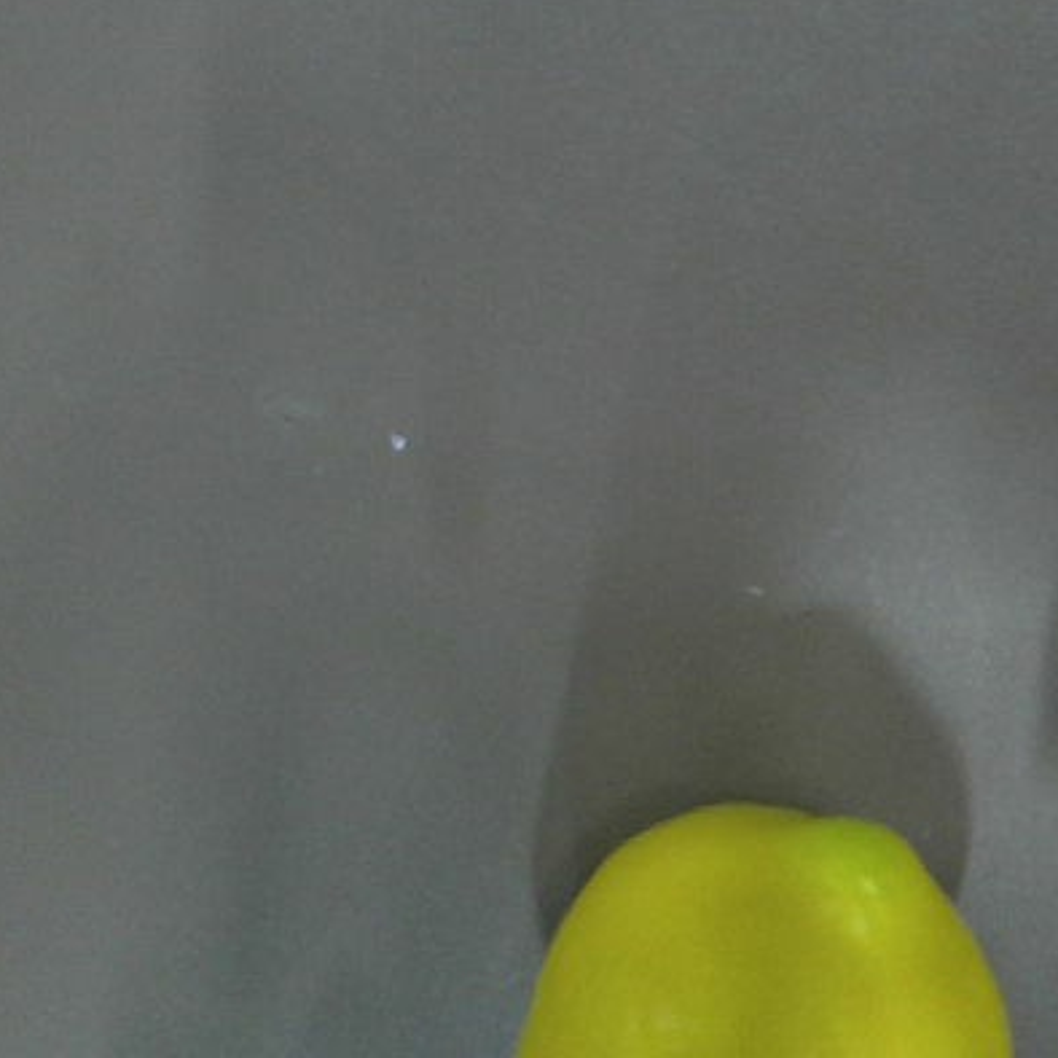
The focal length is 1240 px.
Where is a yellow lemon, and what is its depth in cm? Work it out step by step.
Position in the image: (745, 930)
Edges: (559, 930), (968, 930)
Apparent span = 968 − 559 = 409 px
True span ≈ 5.2 cm
Distance from the camera = focal length × true span / apparent span = 1240 × 5.2 / 409 = 15.8 cm
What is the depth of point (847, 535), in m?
0.177
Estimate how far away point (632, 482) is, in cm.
17.8
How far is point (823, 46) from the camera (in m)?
0.160
